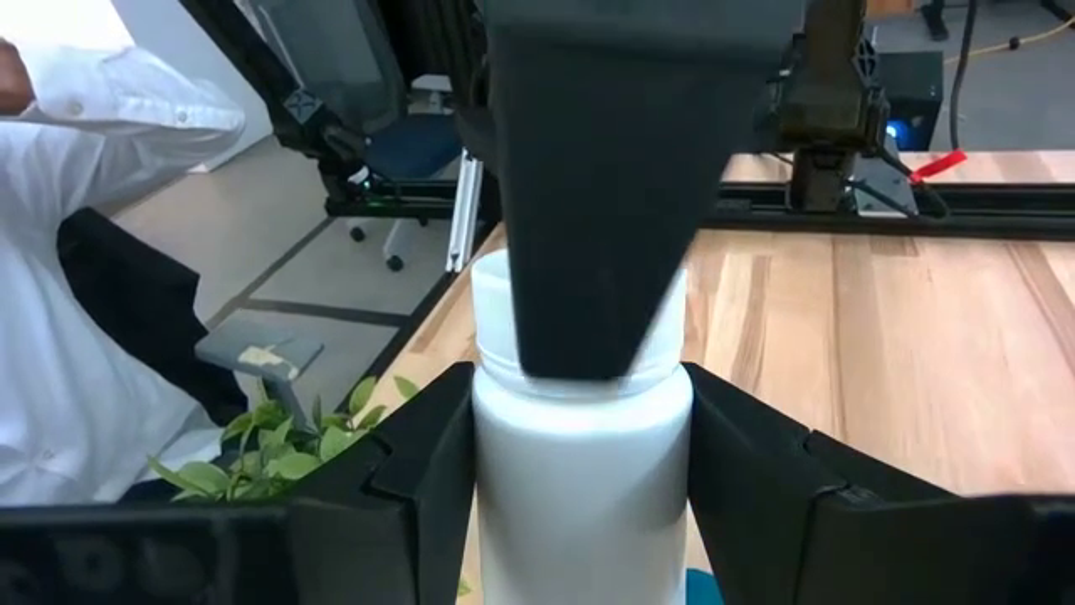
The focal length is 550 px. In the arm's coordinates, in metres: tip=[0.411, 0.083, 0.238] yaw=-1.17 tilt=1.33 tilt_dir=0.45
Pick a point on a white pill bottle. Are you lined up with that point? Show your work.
White pill bottle: pixel (583, 442)
Where the gripper would land, going straight down: below the picture
Offset right in the picture ~ 0.000 m
Offset up in the picture ~ -0.027 m, after correcting for the viewing angle (in raw pixels, the point is above the landing spot)
Picture right, in the arm's axes = (cos(yaw), sin(yaw)) = (cos(-1.17), sin(-1.17)) = (0.390, -0.921)
Picture up, in the arm's axes = (-sin(yaw), cos(yaw)) = (0.921, 0.390)
Move = offset right * picture right + offset up * picture up = 0.000 * (0.390, -0.921) + (-0.027) * (0.921, 0.390) = (-0.025, -0.011) m
Goal = tip + move = (0.411, 0.083) + (-0.025, -0.011) = (0.386, 0.072) m
Length of the move = sqrt((-0.025)**2 + (-0.011)**2) = 0.027 m
Lined up (within 0.02 m)? 0.027 >= 0.02, so no
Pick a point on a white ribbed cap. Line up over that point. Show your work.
White ribbed cap: pixel (655, 363)
Where the gripper would land, going straight down: below the picture
Offset right in the picture ~ 0.012 m
Offset up in the picture ~ -0.018 m, after correcting for the viewing angle (in raw pixels, the point is above the landing spot)
Picture right, in the arm's axes = (cos(yaw), sin(yaw)) = (cos(-1.17), sin(-1.17)) = (0.390, -0.921)
Picture up, in the arm's axes = (-sin(yaw), cos(yaw)) = (0.921, 0.390)
Move = offset right * picture right + offset up * picture up = 0.012 * (0.390, -0.921) + (-0.018) * (0.921, 0.390) = (-0.012, -0.018) m
Goal = tip + move = (0.411, 0.083) + (-0.012, -0.018) = (0.399, 0.065) m
Length of the move = sqrt((-0.012)**2 + (-0.018)**2) = 0.022 m
Lined up before the move (within 0.02 m)? 0.022 >= 0.02, so no
